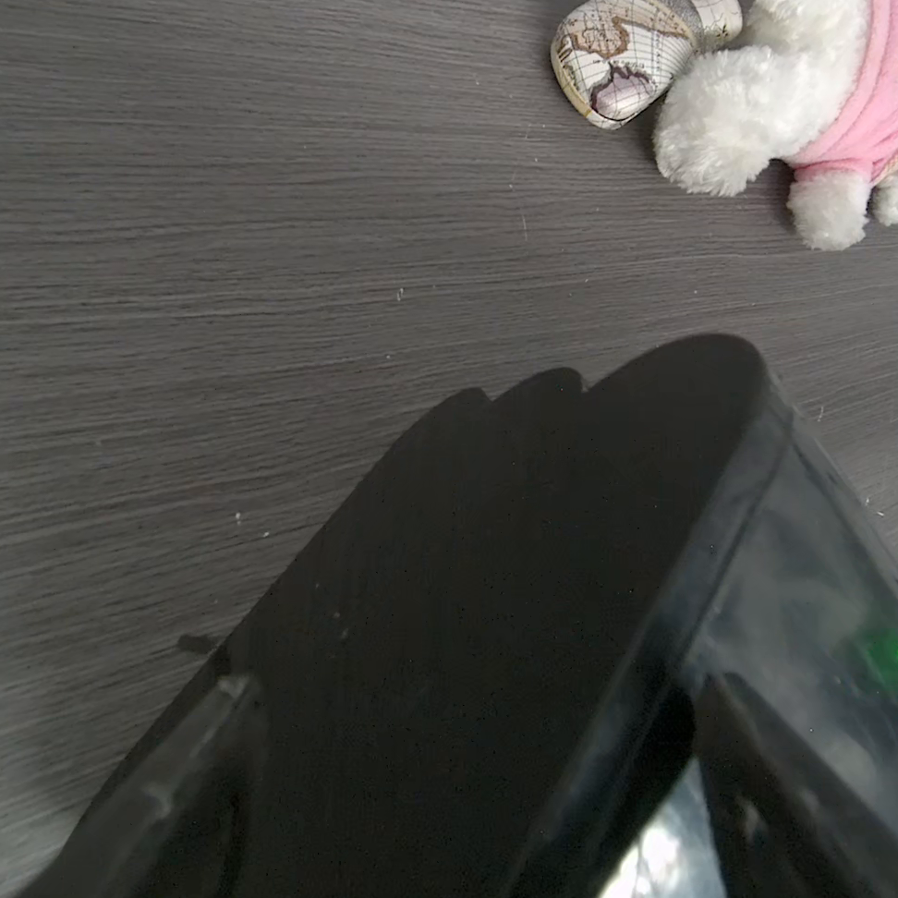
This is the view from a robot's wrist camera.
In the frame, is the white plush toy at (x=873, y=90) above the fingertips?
yes

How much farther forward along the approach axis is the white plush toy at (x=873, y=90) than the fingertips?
35.1 cm

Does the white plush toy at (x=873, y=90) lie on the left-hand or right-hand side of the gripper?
right

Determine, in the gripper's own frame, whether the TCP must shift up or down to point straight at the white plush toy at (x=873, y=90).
up

